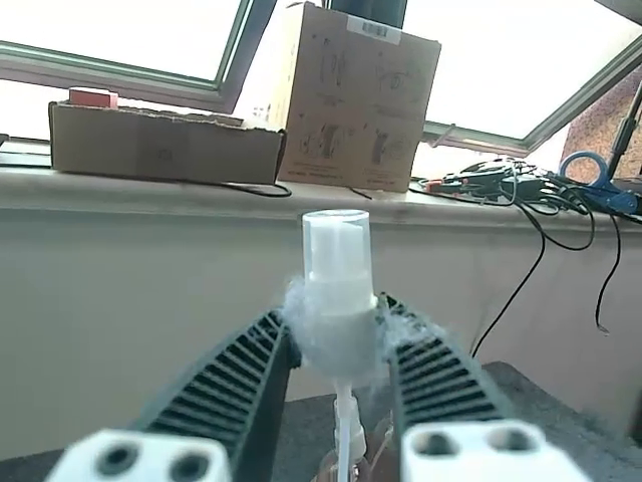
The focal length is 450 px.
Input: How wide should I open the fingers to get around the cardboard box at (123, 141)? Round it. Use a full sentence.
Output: The physical width of the cardboard box at (123, 141) comes out to 6 centimetres.
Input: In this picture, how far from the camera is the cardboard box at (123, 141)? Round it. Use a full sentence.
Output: The camera sees the cardboard box at (123, 141) at a depth of 38 centimetres.
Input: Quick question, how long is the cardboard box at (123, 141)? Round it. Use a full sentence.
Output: The longest side of the cardboard box at (123, 141) is approximately 19 centimetres.
